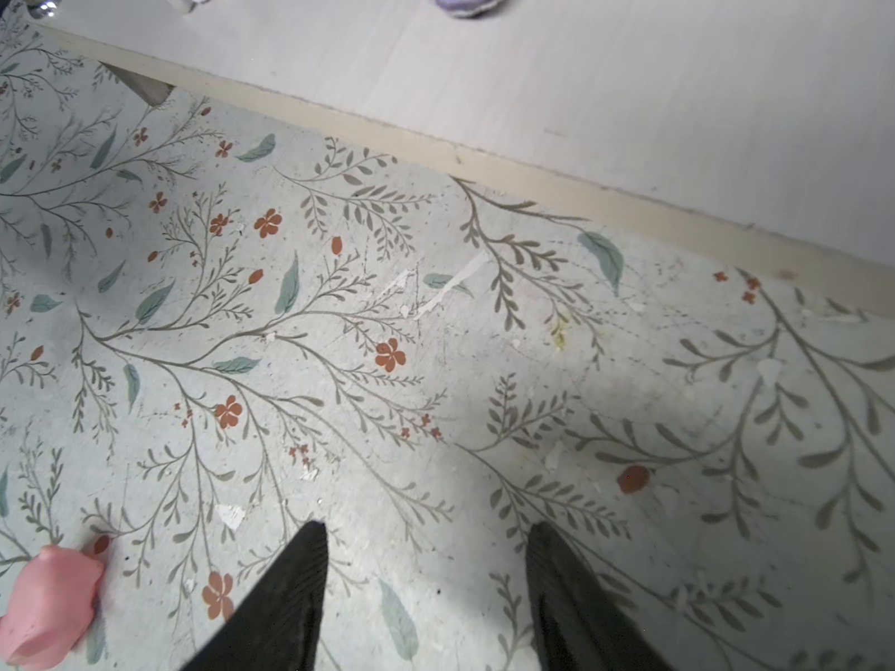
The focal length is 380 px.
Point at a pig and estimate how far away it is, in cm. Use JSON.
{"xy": [46, 604], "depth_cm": 16.4}
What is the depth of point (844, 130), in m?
0.077
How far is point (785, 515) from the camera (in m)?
0.115
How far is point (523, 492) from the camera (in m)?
0.138
